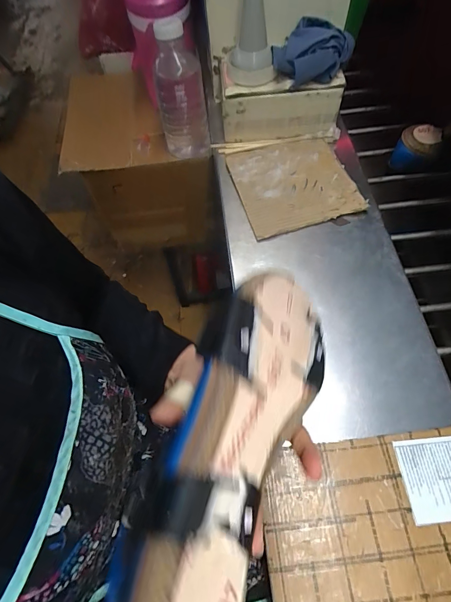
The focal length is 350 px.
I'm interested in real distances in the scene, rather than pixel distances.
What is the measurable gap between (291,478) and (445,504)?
0.15 m

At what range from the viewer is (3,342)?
202 millimetres

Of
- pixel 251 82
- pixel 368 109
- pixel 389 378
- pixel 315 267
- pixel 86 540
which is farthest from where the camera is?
pixel 368 109

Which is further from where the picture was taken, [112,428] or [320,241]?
[320,241]

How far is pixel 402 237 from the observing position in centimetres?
56.9

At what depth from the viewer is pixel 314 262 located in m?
0.49

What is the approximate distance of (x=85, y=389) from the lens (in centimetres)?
23.7

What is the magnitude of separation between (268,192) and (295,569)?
478 mm

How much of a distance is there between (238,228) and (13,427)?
0.41 metres

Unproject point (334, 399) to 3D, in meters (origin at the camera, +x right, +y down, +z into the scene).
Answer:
(0.126, 0.114, 0.404)

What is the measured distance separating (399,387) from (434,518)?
0.13 metres

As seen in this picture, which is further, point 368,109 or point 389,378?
point 368,109

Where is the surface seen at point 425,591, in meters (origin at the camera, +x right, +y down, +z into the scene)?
(0.181, 0.263, 0.317)

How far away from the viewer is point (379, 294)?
18.20 inches

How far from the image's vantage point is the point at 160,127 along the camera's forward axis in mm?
731

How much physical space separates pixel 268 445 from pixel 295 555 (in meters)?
0.22

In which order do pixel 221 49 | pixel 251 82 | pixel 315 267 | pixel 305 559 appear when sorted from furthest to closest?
pixel 221 49
pixel 251 82
pixel 315 267
pixel 305 559

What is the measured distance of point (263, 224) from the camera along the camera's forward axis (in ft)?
1.72

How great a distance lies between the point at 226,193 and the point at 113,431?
16.39 inches

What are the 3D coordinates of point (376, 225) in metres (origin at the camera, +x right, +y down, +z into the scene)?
(0.224, -0.112, 0.520)

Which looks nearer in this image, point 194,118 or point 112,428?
point 112,428

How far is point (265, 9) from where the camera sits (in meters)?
0.53

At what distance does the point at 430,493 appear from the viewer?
35.3 centimetres
